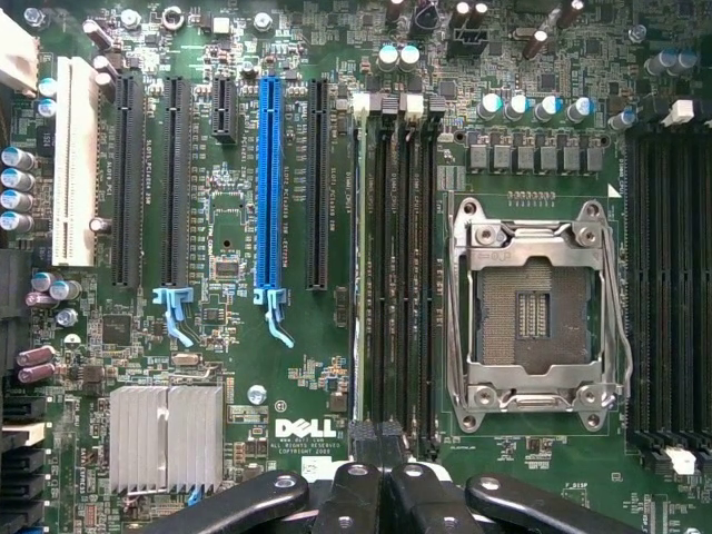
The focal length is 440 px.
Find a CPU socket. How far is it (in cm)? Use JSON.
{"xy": [535, 317], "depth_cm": 19.7}
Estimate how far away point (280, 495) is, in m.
0.085
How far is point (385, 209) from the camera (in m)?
0.196
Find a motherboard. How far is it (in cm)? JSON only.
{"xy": [303, 227], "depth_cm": 19.7}
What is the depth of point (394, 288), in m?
0.195
